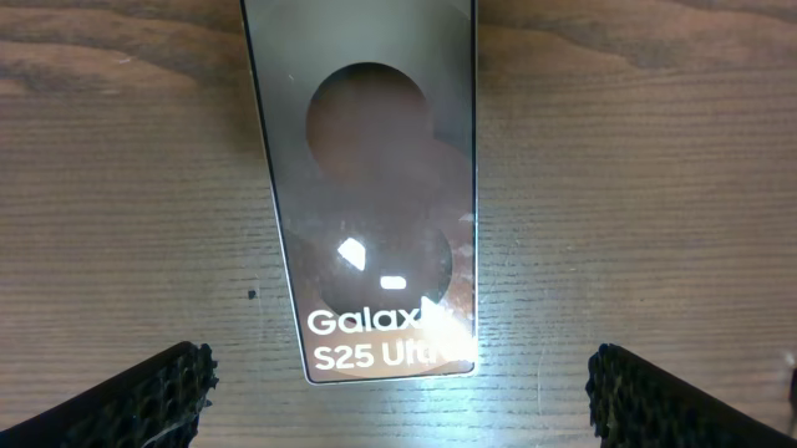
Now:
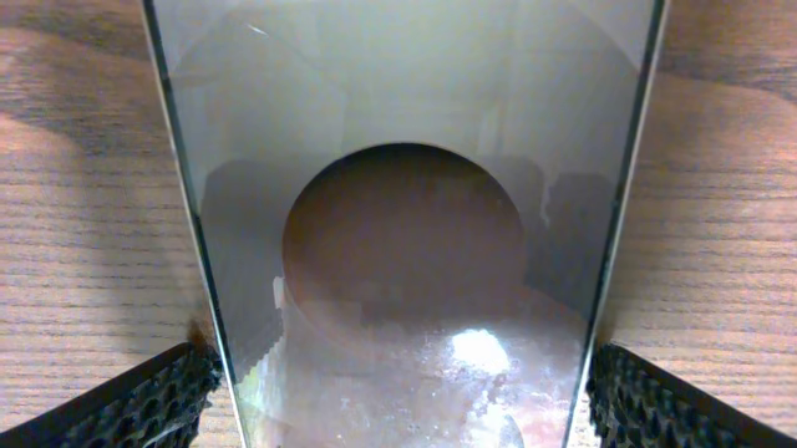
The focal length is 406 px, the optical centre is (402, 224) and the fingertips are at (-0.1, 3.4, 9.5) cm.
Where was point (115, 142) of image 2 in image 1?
[216, 79]
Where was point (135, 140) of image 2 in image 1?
[227, 77]
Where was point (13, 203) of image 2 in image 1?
[160, 117]
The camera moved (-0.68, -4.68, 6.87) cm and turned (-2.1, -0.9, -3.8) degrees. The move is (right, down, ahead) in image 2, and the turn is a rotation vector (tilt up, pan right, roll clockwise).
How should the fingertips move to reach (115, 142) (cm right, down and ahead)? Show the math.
Match in image 1: (216, 79)
Lens distortion: small
With the camera's turn undone = (216, 79) rotated by (2.1, 0.9, 3.8) degrees = (232, 51)
Disparity in x = 232 - 115 = 117 px
Pixels from centre = 232 - 402 = -170 px
Depth = (focal length * move right - pixels from centre * move ahead) / disparity = (406 * (-0.68) - (-170) * 6.87) / 117 = (-276.08 - (-1167.9)) / 117 = 891.82 / 117 = 7.6 cm
Right of the camera = (x - centre x) * depth / focal length = (115 - 402) * 7.6 / 406 = -5.4 cm
Down from the camera = (y - centre y) * depth / focal length = (142 - 224) * 7.6 / 406 = -1.5 cm
From the fingertips = (right, down, depth) - fingertips = (-5.4, -1.5, 7.6) - (-0.1, 3.4, 9.5) = (-5.3, -4.9, -1.9) cm
Between the fingers? no
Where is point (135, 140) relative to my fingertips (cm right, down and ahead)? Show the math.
Match in image 1: (227, 77)
Lens distortion: small
With the camera's turn undone = (227, 77) rotated by (2.1, 0.9, 3.8) degrees = (243, 50)
Disparity in x = 243 - 135 = 108 px
Pixels from centre = 243 - 402 = -159 px
Depth = (focal length * move right - pixels from centre * move ahead) / disparity = (406 * (-0.68) - (-159) * 6.87) / 108 = (-276.08 - (-1092.33)) / 108 = 816.25 / 108 = 7.6 cm
Right of the camera = (x - centre x) * depth / focal length = (135 - 402) * 7.6 / 406 = -5.0 cm
Down from the camera = (y - centre y) * depth / focal length = (140 - 224) * 7.6 / 406 = -1.6 cm
From the fingertips = (right, down, depth) - fingertips = (-5.0, -1.6, 7.6) - (-0.1, 3.4, 9.5) = (-4.9, -5.0, -1.9) cm
Between the fingers? no
